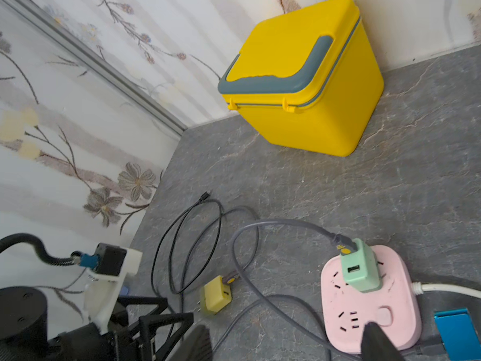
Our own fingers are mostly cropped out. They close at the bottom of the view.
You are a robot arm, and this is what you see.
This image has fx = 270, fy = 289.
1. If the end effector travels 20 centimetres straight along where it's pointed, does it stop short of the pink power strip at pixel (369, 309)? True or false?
False.
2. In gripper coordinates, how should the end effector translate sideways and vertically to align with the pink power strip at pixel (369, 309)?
Right 3.6 inches; down 5.7 inches.
